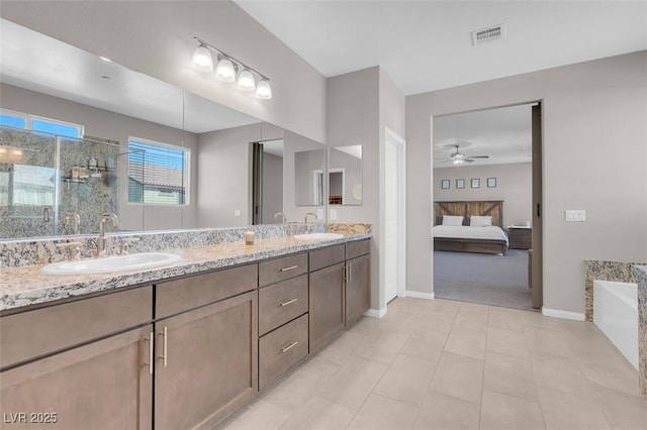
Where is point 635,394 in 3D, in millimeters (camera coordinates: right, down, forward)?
(1902, 1095, 1844)

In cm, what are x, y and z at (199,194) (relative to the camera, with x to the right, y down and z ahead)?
(-85, -14, 209)

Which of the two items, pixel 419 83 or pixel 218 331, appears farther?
pixel 419 83

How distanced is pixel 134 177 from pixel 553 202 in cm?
388

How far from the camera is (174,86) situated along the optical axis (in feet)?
6.10

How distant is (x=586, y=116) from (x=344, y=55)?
2.59 metres

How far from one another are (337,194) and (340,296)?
1.23 m

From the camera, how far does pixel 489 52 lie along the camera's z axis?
297cm

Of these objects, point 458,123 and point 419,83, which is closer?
point 419,83

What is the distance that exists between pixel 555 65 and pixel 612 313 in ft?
8.24

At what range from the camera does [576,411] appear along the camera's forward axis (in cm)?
169

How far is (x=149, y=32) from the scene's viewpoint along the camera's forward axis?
1.71 meters

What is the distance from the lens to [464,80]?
11.7 feet

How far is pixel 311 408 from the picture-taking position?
5.61 feet

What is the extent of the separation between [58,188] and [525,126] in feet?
22.2

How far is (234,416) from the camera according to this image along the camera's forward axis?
5.38 feet

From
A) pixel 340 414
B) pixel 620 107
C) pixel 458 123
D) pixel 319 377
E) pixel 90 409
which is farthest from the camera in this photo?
pixel 458 123

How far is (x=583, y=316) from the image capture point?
3113 millimetres

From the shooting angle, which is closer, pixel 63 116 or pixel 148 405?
pixel 148 405

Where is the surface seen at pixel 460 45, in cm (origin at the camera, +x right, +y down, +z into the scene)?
(129, -159, 285)

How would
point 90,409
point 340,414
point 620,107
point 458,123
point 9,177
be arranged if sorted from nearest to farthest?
point 90,409, point 9,177, point 340,414, point 620,107, point 458,123

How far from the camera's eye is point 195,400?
134 centimetres

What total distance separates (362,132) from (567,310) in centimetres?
287
